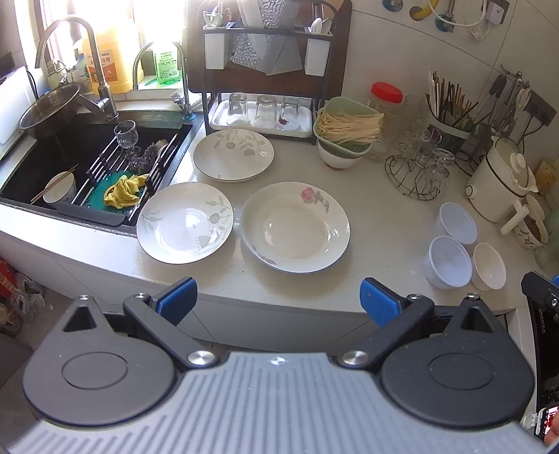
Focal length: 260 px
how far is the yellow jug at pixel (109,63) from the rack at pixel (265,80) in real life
Straight line: 21.4 in.
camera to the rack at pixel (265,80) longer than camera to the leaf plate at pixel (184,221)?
Yes.
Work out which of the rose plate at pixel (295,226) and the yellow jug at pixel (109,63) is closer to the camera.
Going with the rose plate.
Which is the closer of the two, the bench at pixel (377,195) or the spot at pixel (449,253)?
the spot at pixel (449,253)
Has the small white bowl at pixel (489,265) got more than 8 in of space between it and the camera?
Yes.
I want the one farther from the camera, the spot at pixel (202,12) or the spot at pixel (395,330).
I think the spot at pixel (202,12).
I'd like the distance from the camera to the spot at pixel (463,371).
About 1.8 in.
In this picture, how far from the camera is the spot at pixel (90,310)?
Its depth is about 2.8 in.
